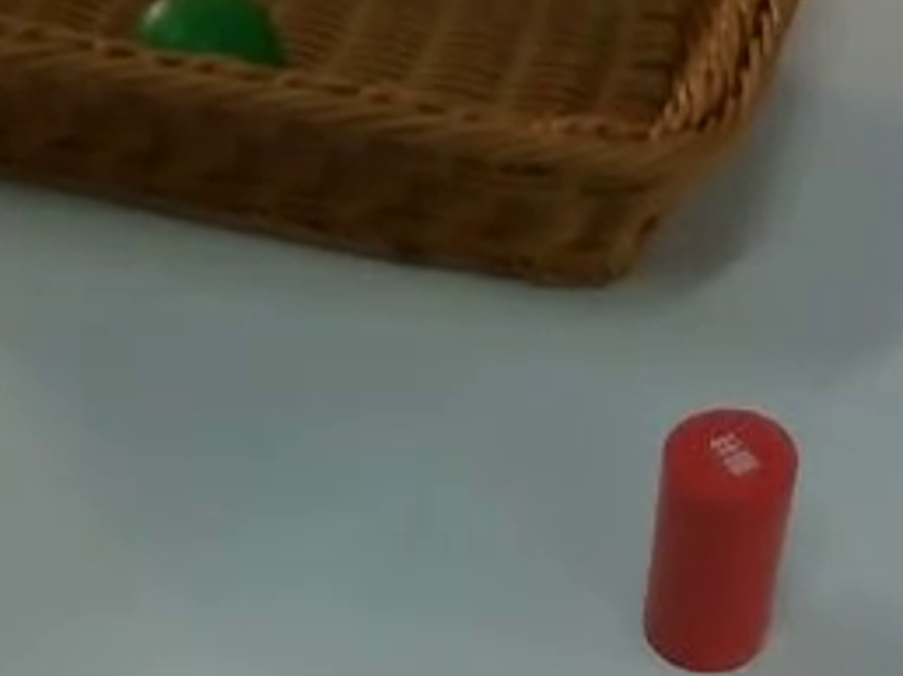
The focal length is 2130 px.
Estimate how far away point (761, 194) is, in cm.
61.4
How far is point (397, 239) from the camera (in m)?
0.588
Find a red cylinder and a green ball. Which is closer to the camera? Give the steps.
Red cylinder: at (729, 457), depth ≈ 46.3 cm
Green ball: at (190, 19), depth ≈ 59.6 cm
Compare the depths: 46.3 < 59.6
Closer to the camera: red cylinder
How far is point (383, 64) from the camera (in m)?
0.647
